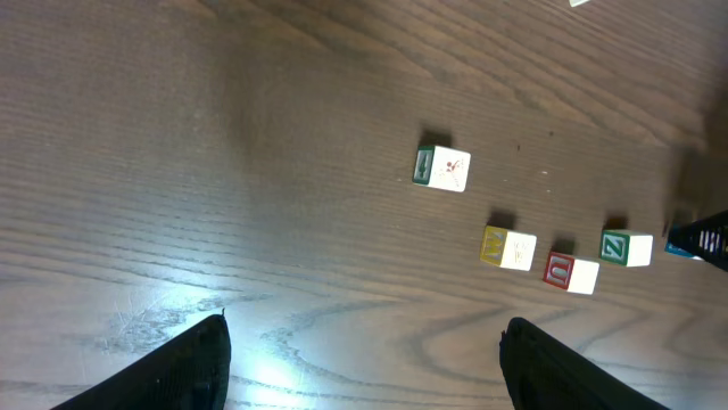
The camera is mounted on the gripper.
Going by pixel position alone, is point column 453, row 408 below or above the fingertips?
below
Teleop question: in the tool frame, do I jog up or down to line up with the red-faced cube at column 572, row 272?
down
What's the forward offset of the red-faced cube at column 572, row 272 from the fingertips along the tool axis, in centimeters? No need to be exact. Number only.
19
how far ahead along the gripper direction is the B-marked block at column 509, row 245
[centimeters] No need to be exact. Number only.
18
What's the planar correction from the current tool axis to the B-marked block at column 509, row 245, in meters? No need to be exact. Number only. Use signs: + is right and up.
[+0.11, -0.09]
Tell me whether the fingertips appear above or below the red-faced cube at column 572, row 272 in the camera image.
below
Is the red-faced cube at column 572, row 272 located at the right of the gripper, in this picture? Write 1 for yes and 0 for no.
1
